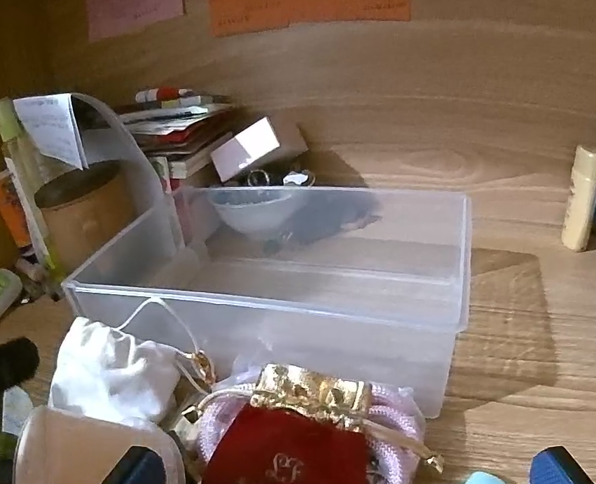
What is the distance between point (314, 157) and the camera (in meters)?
0.47

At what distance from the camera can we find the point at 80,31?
1.542ft

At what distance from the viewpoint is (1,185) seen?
43.4 cm

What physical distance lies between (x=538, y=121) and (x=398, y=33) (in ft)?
0.52

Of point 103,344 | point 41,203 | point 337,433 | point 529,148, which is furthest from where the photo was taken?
point 529,148

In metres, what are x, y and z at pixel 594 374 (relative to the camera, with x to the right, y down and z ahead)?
(0.195, 0.079, 0.225)

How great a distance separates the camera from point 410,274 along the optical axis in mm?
352

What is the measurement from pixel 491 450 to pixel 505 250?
0.23m

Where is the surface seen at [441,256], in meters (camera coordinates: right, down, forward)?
(0.115, 0.009, 0.334)

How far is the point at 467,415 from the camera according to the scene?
0.717ft

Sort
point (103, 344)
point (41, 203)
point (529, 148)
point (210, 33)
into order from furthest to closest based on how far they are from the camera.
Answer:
point (210, 33)
point (529, 148)
point (41, 203)
point (103, 344)

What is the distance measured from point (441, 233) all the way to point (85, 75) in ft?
1.59

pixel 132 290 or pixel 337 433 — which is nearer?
pixel 337 433

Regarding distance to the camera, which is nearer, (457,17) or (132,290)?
(132,290)

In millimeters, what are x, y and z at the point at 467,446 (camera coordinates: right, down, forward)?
(90, 107, 199)

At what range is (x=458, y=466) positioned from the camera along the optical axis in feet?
0.62

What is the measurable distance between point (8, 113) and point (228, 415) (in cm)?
37.3

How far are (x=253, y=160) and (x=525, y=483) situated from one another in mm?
343

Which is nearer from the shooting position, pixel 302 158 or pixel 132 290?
pixel 132 290

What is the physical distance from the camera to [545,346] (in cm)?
25.6

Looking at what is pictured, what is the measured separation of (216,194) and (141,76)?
0.23 meters

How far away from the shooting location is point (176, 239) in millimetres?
379

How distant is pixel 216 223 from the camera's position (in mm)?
401
